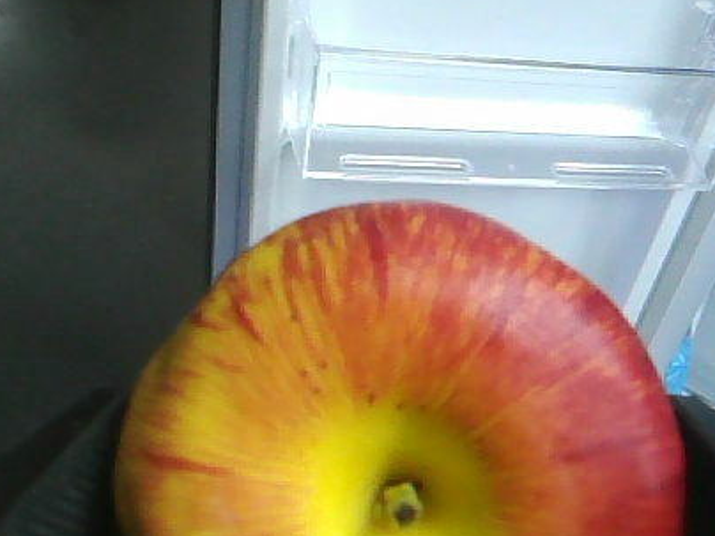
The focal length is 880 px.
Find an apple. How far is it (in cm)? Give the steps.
Position in the image: (400, 450)
Edges: (121, 444), (680, 444)
Size in the image = 680 − 121 = 559 px
Real size ≈ 6.2 cm
Depth = focal length × real size ÷ size in the image = 880 × 6.2 ÷ 559 = 9.8 cm
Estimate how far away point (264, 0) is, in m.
0.486
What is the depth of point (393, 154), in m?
0.539
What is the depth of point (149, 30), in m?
2.799
